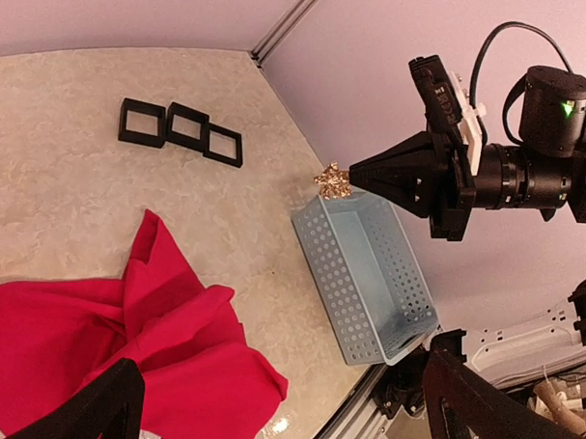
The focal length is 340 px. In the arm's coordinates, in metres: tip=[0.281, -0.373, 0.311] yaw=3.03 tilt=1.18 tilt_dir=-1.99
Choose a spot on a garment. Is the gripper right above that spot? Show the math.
Garment: at (43, 338)
Where the gripper would land: (107, 392)
Offset right in the image ≈ -0.078 m
Offset up in the image ≈ 0.039 m
Image right, in the arm's axes = (cos(yaw), sin(yaw)) = (cos(3.03), sin(3.03)) = (-0.994, 0.111)
Image up, in the arm's axes = (-sin(yaw), cos(yaw)) = (-0.111, -0.994)
Move = offset right × image right + offset up × image up = -0.078 × (-0.994, 0.111) + 0.039 × (-0.111, -0.994) = (0.073, -0.047) m
New position = tip + move = (0.281, -0.373) + (0.073, -0.047) = (0.354, -0.420) m
Length of the move = √(0.073² + (-0.047)²) = 0.087 m
Lined up (within 0.02 m)? 0.087 ≥ 0.02, so no
